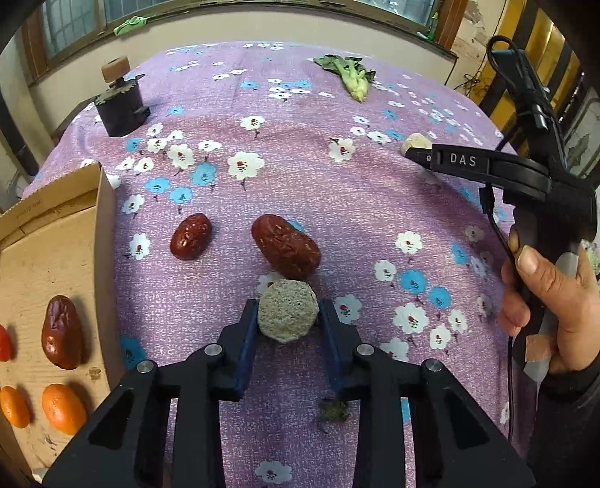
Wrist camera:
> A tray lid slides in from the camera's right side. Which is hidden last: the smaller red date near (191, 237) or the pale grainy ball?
The smaller red date
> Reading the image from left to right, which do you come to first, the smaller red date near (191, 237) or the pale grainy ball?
The smaller red date
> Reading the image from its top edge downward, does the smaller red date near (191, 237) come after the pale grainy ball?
No
